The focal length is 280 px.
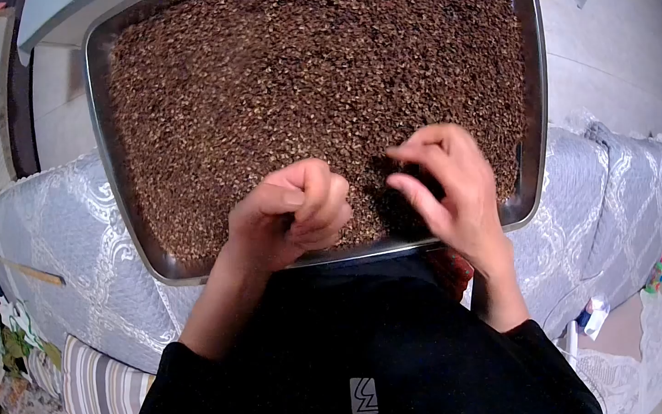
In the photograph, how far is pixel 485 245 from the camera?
23.8cm

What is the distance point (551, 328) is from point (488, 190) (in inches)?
28.77

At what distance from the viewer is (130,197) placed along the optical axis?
1.082ft

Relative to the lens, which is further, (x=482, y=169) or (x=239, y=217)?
(x=482, y=169)

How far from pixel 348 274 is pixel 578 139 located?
2.007 ft

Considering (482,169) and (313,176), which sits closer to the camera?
(313,176)

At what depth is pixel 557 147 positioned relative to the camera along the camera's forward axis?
0.437 metres

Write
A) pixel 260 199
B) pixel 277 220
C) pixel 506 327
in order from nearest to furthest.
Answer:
pixel 260 199 → pixel 277 220 → pixel 506 327

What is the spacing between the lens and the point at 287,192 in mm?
208

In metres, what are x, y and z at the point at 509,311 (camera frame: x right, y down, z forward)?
(0.212, 0.126, 0.271)

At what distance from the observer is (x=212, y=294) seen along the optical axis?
0.279 metres

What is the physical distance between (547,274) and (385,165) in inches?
20.73

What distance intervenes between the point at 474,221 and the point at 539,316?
0.610 m

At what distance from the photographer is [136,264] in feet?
1.588

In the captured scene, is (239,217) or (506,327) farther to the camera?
(506,327)

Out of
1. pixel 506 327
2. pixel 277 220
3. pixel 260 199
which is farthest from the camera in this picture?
pixel 506 327

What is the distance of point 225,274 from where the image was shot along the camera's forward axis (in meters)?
0.270

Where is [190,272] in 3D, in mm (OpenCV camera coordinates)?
(-221, 103, 394)

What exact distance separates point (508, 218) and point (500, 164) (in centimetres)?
8.1

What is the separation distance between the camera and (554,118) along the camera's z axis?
2.228 feet

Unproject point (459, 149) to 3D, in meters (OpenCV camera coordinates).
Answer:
(0.117, -0.052, 0.233)

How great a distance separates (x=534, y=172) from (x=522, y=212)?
0.061m

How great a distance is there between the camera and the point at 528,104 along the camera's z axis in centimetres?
30.2
